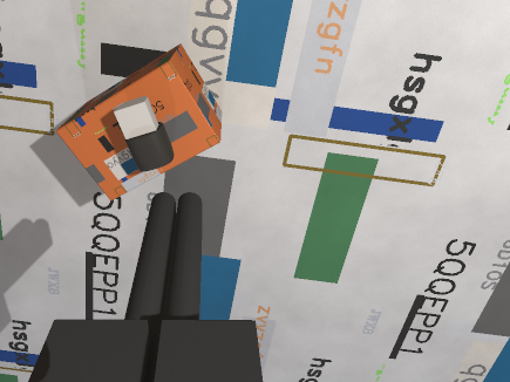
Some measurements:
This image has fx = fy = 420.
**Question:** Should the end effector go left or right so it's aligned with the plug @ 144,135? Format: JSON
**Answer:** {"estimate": "left"}

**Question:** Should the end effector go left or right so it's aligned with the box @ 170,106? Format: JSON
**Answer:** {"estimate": "left"}

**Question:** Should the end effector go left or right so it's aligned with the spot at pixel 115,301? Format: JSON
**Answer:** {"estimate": "left"}

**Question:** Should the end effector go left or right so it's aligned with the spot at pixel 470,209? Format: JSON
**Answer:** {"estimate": "right"}

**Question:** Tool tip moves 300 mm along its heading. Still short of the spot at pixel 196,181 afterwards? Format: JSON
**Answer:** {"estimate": false}

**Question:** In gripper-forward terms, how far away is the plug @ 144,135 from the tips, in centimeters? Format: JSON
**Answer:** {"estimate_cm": 8.7}

